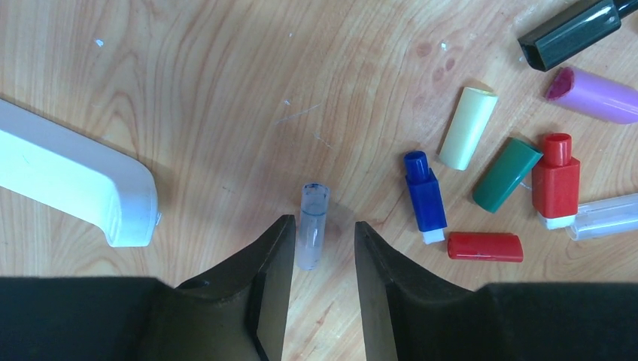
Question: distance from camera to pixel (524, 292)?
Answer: 3.4 cm.

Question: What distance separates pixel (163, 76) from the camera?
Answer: 13.2 cm.

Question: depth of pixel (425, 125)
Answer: 13.2 cm.

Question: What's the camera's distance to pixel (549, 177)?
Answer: 12.6 cm.

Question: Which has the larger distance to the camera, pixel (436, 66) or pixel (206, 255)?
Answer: Pixel (206, 255).

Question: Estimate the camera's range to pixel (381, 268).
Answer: 8.7 cm.

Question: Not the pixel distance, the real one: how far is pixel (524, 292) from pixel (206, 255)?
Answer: 16.6 cm.

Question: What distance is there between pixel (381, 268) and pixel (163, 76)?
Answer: 11.5 cm.

